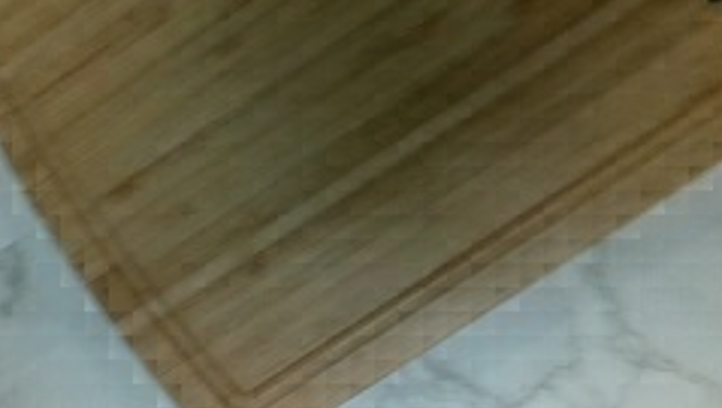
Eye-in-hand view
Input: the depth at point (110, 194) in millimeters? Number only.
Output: 402
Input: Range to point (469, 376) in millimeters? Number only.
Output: 395
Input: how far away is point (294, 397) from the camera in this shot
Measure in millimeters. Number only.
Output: 387
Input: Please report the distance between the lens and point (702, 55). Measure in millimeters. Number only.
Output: 387
